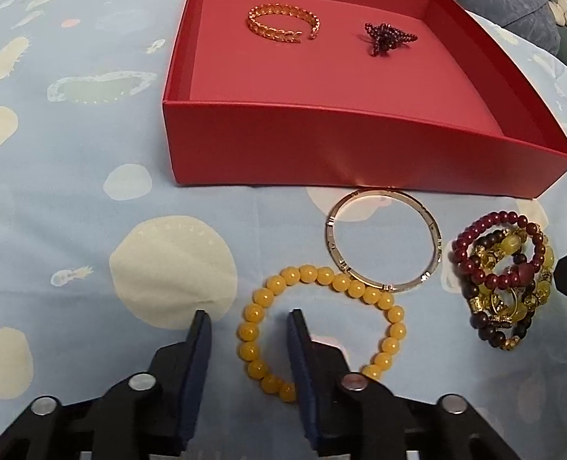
Operator: whats closer to the camera the spot at (222, 454) or the spot at (394, 218)
Use a full sentence.
Robot: The nearer to the camera, of the spot at (222, 454) and the spot at (394, 218), is the spot at (222, 454).
Operator: The spot at (424, 106) or the spot at (463, 352): which one is farther away from the camera? Use a full sentence.
Robot: Out of the spot at (424, 106) and the spot at (463, 352), the one further from the camera is the spot at (424, 106).
Operator: Depth check: is the spot at (256, 116) in front of the spot at (412, 168) from the camera's point of view?
Robot: yep
Operator: The spot at (256, 116) and the spot at (412, 168): distance, in centimeters? Use a full sentence.
Robot: The vector from the spot at (256, 116) to the spot at (412, 168) has a length of 8.2cm.
Operator: So how far away from us is the spot at (147, 191) in this picture, in centimeters? Use a full sentence.
Robot: Along the camera's viewing axis, the spot at (147, 191) is 14.7cm out.
